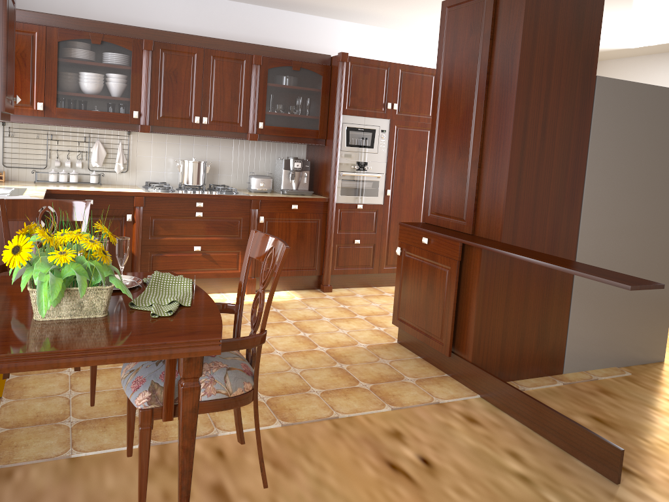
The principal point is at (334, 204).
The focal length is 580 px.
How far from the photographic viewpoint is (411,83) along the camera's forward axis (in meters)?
5.19

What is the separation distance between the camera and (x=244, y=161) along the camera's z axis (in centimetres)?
522

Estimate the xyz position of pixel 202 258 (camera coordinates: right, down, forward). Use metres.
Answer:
(-1.04, 0.43, 4.57)

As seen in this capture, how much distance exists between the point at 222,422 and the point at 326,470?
558mm

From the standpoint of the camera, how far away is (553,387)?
10.6 ft

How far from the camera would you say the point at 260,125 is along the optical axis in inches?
187

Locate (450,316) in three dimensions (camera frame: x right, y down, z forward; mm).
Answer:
(641, 618, 3192)

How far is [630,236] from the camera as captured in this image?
354 centimetres

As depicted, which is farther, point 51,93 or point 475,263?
point 51,93

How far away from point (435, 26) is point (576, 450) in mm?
4024

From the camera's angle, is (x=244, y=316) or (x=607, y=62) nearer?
(x=244, y=316)

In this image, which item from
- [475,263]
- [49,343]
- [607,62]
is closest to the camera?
[49,343]

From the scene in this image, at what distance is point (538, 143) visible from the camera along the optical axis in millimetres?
3140

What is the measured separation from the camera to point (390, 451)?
2415mm

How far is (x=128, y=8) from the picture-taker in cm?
467

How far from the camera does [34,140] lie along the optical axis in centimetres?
449

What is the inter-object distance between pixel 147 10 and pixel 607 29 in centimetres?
393

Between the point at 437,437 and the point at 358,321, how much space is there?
1.67 metres

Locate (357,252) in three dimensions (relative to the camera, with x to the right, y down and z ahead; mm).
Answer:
(201, 427, 5154)

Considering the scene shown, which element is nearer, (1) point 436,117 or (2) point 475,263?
(2) point 475,263

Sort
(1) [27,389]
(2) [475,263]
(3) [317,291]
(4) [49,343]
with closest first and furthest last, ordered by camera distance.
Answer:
(4) [49,343] < (1) [27,389] < (2) [475,263] < (3) [317,291]

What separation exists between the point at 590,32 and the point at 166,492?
3.05m

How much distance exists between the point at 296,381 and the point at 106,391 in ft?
3.07
